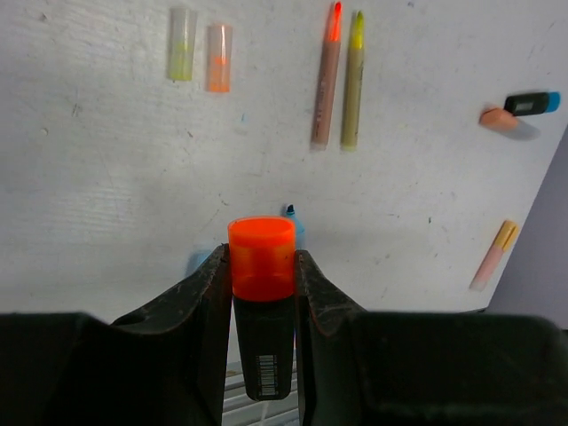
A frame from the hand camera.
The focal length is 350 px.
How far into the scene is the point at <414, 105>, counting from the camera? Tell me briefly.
I'd estimate 33.3 cm.

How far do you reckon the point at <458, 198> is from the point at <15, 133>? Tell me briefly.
The distance is about 44.3 cm.

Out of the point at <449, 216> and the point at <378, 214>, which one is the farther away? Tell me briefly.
The point at <449, 216>, by depth.

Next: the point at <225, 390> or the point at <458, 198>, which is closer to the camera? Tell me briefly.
the point at <225, 390>

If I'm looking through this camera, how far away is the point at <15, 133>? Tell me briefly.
Looks like 18.1 cm.

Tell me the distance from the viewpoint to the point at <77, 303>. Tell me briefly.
I'd say 22.9 cm.

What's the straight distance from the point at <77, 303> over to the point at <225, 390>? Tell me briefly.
Somewhere around 18.6 cm.

